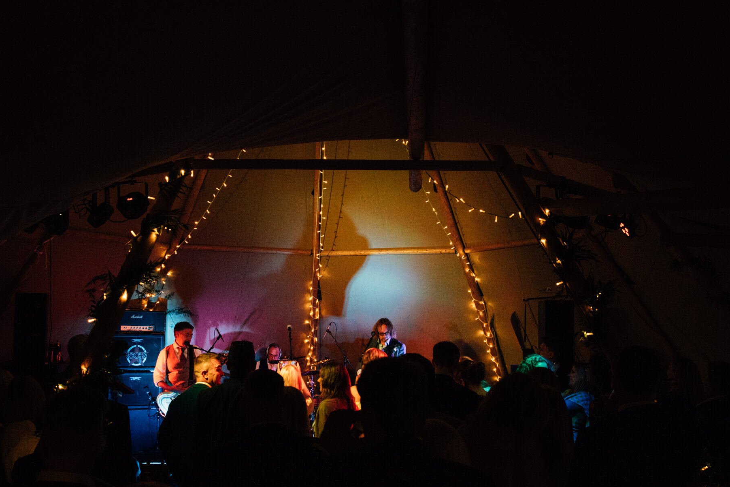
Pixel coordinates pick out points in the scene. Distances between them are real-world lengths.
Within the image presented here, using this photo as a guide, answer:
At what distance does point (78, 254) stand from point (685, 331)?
830cm

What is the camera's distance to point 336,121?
4288 mm

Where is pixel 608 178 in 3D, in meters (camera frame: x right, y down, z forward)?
(2.67, -0.71, 6.53)

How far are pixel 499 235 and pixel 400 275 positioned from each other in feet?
6.21

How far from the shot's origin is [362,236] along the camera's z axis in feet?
33.3

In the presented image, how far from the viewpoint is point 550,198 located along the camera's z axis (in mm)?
5722

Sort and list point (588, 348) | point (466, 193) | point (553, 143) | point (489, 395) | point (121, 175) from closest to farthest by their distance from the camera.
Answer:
point (489, 395)
point (121, 175)
point (553, 143)
point (588, 348)
point (466, 193)

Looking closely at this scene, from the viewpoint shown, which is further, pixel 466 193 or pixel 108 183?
pixel 466 193

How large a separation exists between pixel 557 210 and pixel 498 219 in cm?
386

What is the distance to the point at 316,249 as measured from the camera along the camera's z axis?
994 centimetres

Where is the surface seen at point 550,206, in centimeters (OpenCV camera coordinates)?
(170, -33, 538)

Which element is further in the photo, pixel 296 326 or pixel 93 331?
pixel 296 326

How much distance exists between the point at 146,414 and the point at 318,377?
236 centimetres

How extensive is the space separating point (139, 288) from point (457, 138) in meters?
5.81

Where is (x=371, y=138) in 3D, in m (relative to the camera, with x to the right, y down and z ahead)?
(0.05, -0.92, 4.97)

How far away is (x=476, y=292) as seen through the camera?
9.78 m

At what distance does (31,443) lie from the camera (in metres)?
2.41

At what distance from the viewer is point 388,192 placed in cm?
964

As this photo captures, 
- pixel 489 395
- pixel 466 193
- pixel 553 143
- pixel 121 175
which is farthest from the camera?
pixel 466 193

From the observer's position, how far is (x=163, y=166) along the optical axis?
16.7 ft

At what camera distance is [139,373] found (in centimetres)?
665

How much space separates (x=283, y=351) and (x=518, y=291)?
4.14 meters

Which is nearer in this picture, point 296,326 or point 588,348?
point 588,348
